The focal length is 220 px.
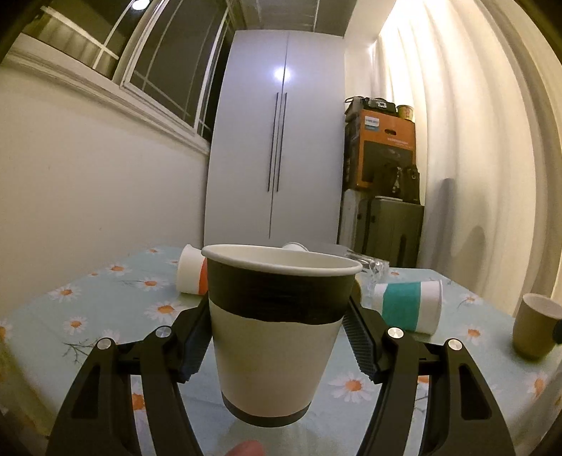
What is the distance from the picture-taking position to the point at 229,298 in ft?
0.241

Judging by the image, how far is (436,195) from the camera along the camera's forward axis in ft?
3.044

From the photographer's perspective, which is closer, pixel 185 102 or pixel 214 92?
pixel 185 102

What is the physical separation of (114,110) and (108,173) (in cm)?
23.4

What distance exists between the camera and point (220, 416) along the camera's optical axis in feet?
0.347

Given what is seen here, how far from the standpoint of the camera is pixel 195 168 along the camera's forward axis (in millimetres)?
1376

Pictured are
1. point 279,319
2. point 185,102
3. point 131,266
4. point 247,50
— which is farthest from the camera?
point 247,50

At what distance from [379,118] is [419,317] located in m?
1.358

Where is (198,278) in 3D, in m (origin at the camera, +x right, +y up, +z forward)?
(-0.110, -0.066, 0.274)

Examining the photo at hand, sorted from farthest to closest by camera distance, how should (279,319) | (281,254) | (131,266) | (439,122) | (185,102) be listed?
(185,102) → (439,122) → (131,266) → (281,254) → (279,319)

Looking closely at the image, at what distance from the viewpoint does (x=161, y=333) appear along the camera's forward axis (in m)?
0.067

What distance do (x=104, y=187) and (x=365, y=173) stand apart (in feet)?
4.383

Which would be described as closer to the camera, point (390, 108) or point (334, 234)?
point (390, 108)

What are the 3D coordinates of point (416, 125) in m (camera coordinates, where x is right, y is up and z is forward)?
(0.899, 0.695, 1.146)

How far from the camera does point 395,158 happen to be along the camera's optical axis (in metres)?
1.215

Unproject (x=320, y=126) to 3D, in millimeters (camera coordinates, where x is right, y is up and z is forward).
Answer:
(289, 754, 1490)

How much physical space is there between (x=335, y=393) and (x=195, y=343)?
5.38 inches

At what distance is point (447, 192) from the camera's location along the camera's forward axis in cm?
85.2

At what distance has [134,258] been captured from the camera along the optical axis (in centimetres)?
41.3

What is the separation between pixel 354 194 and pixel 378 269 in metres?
1.128

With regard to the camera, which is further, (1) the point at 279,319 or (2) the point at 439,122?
(2) the point at 439,122

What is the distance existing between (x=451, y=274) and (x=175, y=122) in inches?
62.00

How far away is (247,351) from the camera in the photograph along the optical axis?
7.3 centimetres
